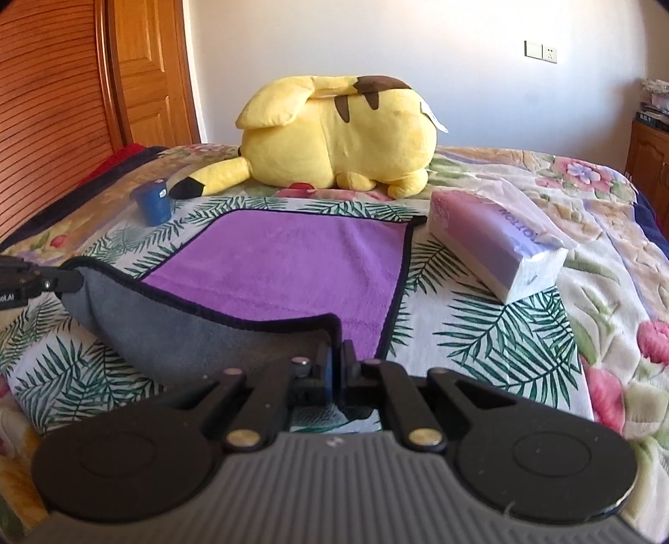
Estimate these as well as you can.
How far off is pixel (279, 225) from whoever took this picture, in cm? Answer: About 39 centimeters from the camera.
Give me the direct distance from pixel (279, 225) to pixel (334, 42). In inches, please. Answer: Estimated: 51 inches.
